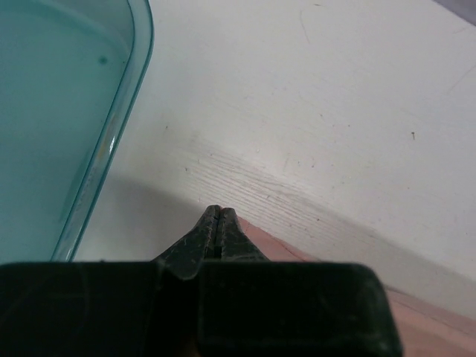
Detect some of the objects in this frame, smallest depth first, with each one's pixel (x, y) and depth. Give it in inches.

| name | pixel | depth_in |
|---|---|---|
| teal plastic tray | [72, 72] | 11.5 |
| pink cloth | [425, 329] | 14.3 |

